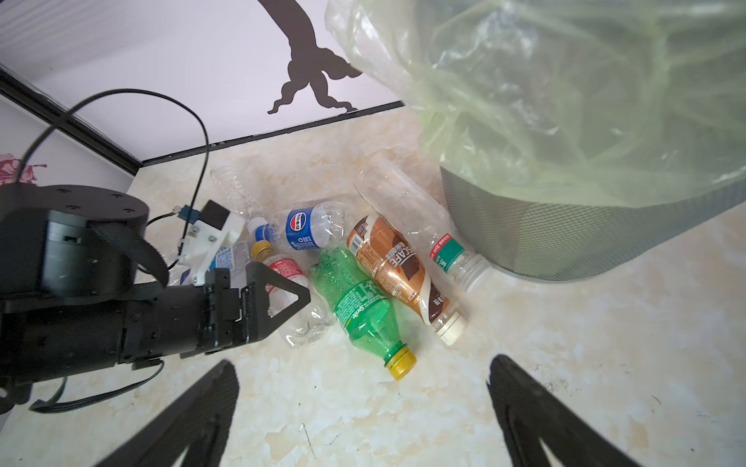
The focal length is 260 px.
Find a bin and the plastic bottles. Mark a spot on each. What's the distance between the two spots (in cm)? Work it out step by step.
Bin: at (565, 238), depth: about 19.0 cm
Plastic bottles: at (363, 308), depth: about 28.3 cm
Gap in the image plane: about 16.5 cm
Depth gap = 28.3 - 19.0 = 9.3 cm
Total distance = sqrt(gap in the image plane^2 + depth gap^2) = sqrt(16.5^2 + 9.3^2) = 18.9 cm
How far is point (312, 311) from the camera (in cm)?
36.4
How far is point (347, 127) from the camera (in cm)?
50.7
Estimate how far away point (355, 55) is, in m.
0.108
